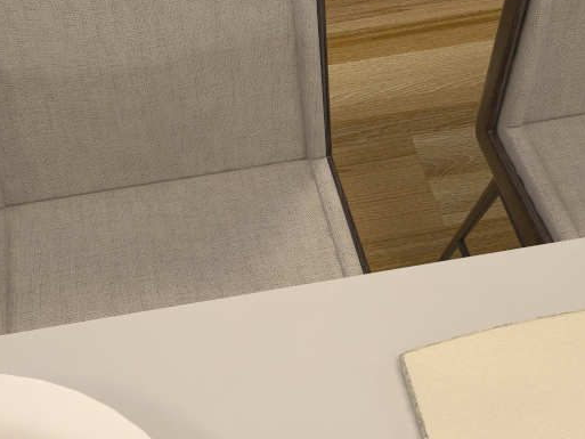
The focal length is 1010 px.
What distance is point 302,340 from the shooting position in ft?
2.22

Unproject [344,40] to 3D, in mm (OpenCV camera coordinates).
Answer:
(100, -340, 1911)

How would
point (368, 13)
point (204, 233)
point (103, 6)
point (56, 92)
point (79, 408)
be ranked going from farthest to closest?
point (368, 13) → point (204, 233) → point (56, 92) → point (103, 6) → point (79, 408)

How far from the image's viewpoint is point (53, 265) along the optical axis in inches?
41.9

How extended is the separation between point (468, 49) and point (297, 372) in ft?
4.41

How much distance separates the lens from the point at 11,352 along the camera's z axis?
667 mm

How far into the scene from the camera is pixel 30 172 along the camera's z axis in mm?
1082

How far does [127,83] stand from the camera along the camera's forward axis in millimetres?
999

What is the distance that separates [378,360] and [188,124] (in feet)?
1.55

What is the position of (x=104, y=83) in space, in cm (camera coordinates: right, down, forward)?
(-19, -14, 99)

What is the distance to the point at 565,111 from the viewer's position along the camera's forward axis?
1.18 metres

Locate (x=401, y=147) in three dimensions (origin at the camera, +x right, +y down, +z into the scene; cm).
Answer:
(19, -12, 176)

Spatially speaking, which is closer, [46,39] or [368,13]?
[46,39]

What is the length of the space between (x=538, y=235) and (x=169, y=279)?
0.39 meters

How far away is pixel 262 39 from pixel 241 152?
0.16 metres

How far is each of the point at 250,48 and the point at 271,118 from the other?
104 millimetres

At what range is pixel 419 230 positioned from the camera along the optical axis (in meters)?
1.66

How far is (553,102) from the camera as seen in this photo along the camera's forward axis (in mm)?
1169

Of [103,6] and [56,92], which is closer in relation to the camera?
[103,6]

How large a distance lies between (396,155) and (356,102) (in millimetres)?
139

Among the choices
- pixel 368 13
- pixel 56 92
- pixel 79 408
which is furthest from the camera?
pixel 368 13

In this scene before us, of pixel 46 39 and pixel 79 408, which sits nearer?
pixel 79 408

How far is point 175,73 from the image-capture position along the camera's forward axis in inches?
39.5
